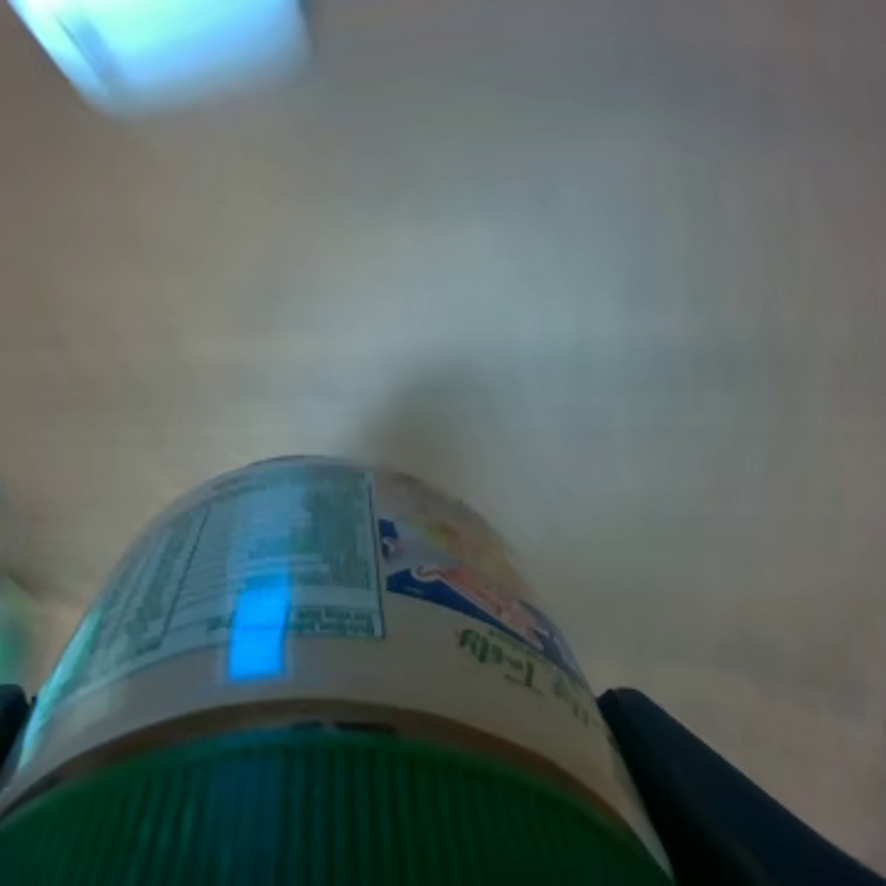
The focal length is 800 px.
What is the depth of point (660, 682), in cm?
28.4
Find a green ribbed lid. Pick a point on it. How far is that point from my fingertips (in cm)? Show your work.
Where the fingertips would meet: at (336, 732), depth ≈ 9.5 cm
Green ribbed lid: at (299, 803), depth ≈ 5.7 cm
Forward = object depth - fingertip depth = 5.7 - 9.5 = -3.8 cm
Right of the fingertips ≈ -0.3 cm
Down from the fingertips ≈ -0.9 cm
Straight-line distance = √(forward² + right² + down²) = √((-3.8)² + (-0.3)² + (-0.9)²) = 3.9 cm
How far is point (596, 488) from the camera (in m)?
0.286
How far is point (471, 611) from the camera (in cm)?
8.0
